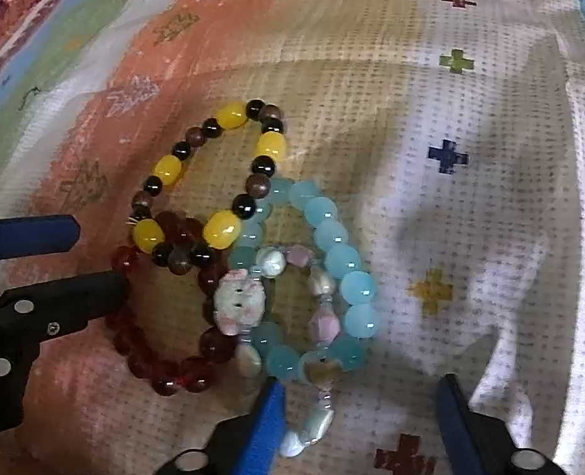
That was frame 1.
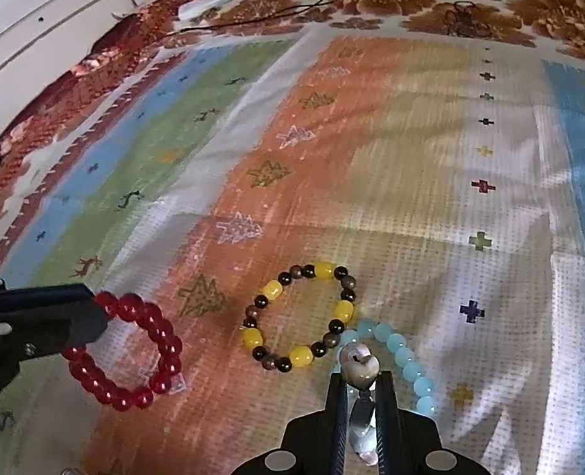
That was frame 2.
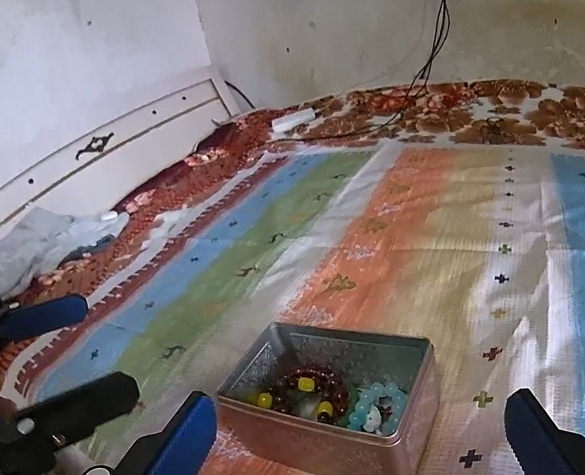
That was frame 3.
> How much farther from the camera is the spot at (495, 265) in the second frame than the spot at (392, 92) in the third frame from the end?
76 millimeters
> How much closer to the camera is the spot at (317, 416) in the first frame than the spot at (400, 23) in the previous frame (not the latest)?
477 millimeters
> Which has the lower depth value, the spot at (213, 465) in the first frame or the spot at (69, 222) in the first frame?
the spot at (213, 465) in the first frame
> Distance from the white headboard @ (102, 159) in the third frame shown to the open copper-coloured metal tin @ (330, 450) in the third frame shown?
1128 millimeters
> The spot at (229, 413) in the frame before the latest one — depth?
219 millimeters
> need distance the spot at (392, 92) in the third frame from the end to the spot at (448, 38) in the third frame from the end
52 millimeters
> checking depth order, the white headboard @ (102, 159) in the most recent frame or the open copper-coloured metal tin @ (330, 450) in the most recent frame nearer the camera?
the open copper-coloured metal tin
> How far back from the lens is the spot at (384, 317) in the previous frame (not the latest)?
237 millimeters
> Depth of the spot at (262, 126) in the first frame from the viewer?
167 millimeters
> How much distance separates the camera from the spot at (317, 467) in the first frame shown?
108 millimeters
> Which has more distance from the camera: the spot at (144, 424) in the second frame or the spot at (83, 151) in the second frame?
the spot at (83, 151) in the second frame
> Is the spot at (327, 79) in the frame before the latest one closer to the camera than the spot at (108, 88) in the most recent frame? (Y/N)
Y
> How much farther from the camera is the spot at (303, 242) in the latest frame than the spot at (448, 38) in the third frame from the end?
404 millimeters
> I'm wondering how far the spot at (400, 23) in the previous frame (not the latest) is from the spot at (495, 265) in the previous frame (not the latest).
529 millimeters
